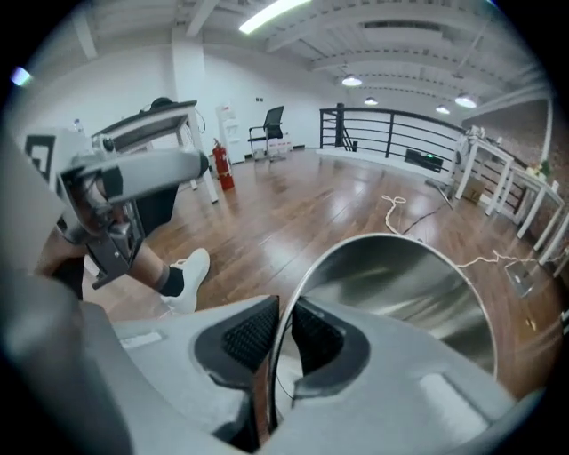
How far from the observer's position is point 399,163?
1.82 meters

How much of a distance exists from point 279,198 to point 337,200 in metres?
0.40

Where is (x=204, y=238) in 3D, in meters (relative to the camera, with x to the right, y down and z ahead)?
(-0.439, 0.051, 0.648)

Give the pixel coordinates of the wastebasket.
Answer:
[401, 275]

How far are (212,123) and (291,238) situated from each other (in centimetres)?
280.3

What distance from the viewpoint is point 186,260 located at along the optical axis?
0.53m

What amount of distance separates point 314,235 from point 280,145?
3395mm

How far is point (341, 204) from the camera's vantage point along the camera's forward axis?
0.82 m

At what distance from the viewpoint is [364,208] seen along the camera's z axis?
0.77m

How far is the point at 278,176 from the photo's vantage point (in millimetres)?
1412

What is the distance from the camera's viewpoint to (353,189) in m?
1.01

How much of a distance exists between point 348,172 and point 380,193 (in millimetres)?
613

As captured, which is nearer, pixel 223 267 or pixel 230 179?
pixel 223 267

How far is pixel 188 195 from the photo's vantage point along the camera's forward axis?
126.4 centimetres

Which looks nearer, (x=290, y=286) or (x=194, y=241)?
(x=290, y=286)

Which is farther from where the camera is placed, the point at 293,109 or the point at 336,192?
the point at 293,109

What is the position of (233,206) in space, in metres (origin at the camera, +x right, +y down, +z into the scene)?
(-0.377, -0.160, 0.909)

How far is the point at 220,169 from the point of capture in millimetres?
1097
